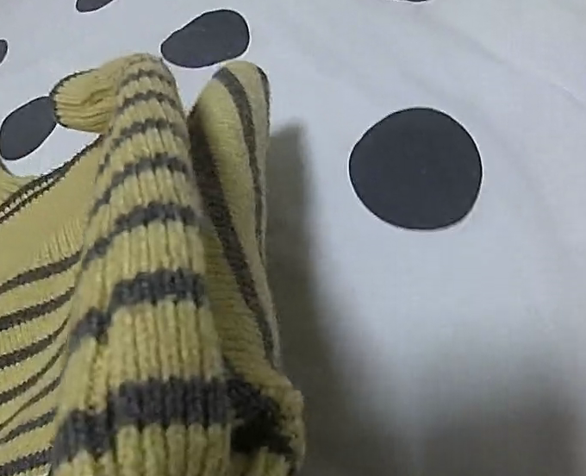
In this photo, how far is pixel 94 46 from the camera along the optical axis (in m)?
0.372

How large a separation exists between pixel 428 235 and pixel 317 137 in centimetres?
7.7

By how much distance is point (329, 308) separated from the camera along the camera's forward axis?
21.0 centimetres

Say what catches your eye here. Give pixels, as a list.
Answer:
- sweater (166,426)

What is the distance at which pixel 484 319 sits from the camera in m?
0.189

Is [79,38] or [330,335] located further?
[79,38]

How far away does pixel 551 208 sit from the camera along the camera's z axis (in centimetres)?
20.3

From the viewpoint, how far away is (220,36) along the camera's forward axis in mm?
325

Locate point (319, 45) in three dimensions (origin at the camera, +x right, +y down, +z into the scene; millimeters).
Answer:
(20, -110, 293)

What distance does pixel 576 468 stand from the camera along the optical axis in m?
0.152

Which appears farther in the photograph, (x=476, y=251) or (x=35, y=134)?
(x=35, y=134)

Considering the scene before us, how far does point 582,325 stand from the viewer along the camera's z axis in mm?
176

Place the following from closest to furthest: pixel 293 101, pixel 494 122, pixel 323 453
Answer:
pixel 323 453
pixel 494 122
pixel 293 101

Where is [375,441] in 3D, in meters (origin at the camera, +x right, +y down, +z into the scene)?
(0.032, 0.070, 0.177)

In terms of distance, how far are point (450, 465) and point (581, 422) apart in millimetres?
51

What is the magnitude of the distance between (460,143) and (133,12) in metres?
0.281

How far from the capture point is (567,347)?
17.3 cm

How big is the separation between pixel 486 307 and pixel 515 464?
2.29 inches
